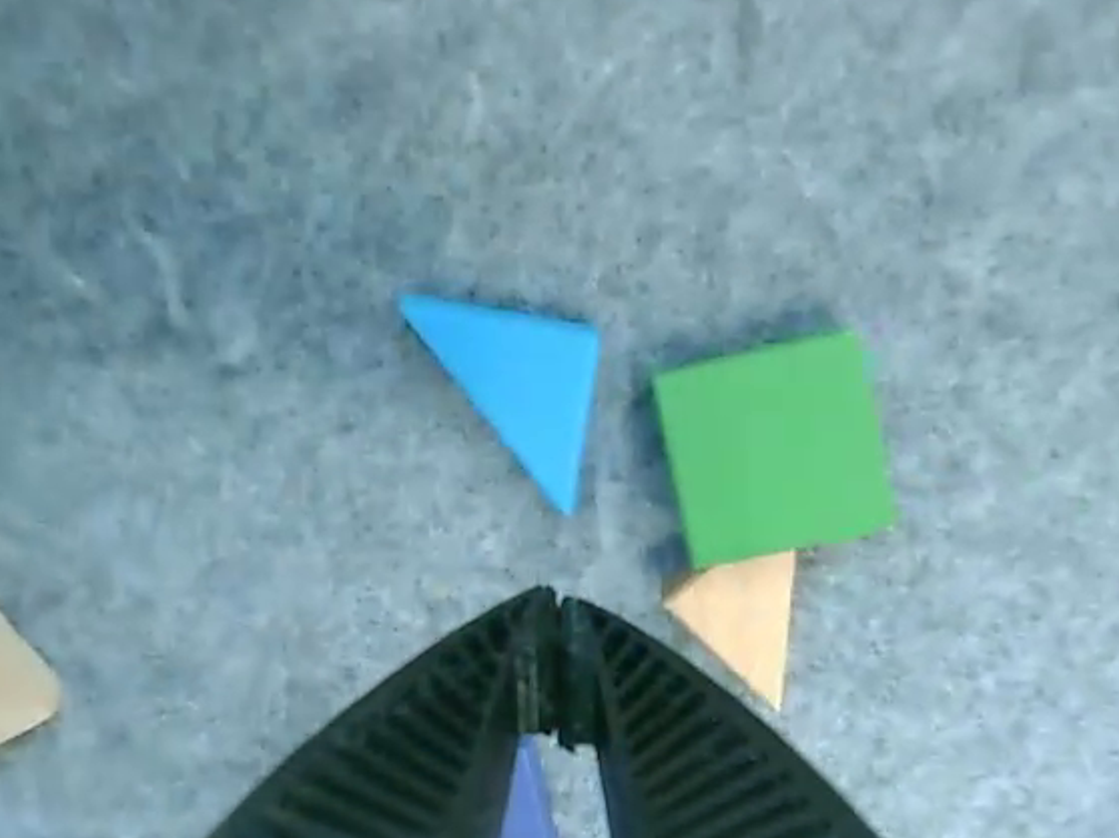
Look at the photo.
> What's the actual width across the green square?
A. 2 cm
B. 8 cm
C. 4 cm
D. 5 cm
C
